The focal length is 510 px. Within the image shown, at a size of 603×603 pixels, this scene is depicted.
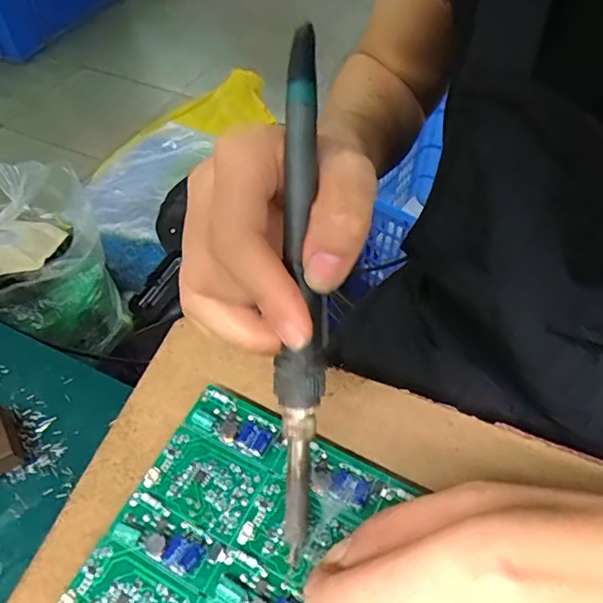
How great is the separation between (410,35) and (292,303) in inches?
9.04

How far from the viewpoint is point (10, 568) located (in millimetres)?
221

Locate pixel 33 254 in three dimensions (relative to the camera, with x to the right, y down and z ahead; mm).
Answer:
(-343, -60, 653)

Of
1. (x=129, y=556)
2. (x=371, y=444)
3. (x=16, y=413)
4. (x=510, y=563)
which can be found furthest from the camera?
(x=16, y=413)

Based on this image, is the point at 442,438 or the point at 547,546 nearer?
the point at 547,546

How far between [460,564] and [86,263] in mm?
552

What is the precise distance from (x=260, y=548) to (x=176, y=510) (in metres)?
0.037

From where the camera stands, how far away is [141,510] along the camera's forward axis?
0.204 m

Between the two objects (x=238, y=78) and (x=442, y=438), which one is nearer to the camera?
(x=442, y=438)

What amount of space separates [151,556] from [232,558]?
0.030m

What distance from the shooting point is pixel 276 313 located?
0.177 meters

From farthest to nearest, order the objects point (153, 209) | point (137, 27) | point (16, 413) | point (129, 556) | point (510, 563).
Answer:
1. point (137, 27)
2. point (153, 209)
3. point (16, 413)
4. point (129, 556)
5. point (510, 563)

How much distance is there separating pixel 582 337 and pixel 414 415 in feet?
0.420

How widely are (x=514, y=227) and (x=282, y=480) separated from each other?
0.553 feet

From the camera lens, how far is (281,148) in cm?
19.3

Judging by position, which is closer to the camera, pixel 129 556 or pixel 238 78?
pixel 129 556

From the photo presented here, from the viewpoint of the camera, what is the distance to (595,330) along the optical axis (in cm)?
28.8

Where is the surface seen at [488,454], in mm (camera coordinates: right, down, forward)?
(84, 69, 231)

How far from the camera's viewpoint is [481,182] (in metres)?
0.258

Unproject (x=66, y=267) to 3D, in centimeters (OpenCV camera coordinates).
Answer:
(-28.3, -4.1, 61.4)

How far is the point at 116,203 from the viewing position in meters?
0.874

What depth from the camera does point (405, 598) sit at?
0.130 meters

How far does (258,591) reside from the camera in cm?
18.8
